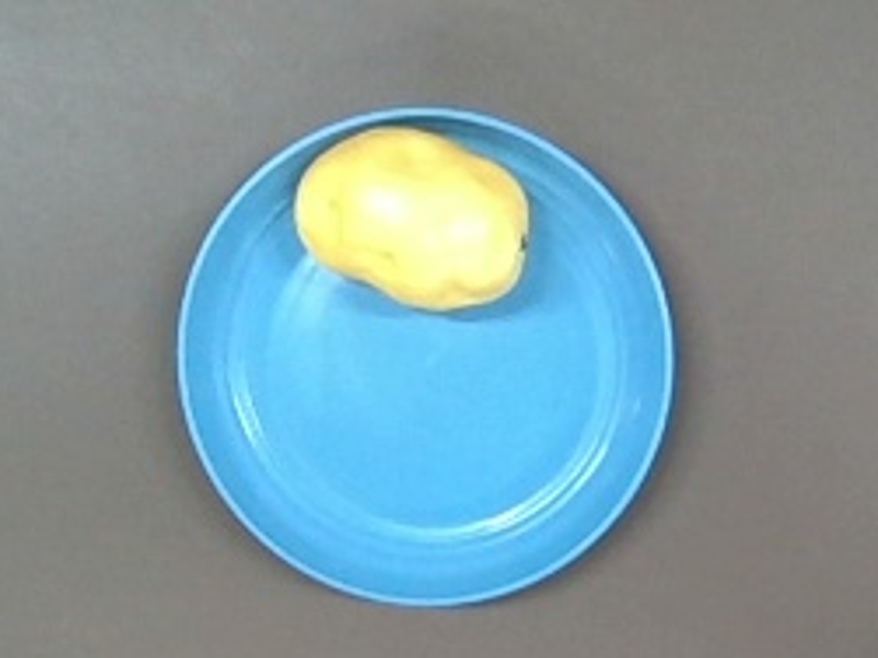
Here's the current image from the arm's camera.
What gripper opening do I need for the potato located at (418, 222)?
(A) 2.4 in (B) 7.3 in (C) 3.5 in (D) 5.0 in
A

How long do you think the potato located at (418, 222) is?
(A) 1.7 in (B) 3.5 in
B

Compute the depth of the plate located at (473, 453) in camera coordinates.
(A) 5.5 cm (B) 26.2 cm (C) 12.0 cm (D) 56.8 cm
D

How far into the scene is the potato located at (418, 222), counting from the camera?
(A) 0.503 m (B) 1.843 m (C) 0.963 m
A

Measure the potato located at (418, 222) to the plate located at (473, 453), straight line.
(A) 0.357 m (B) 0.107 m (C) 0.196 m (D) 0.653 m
B

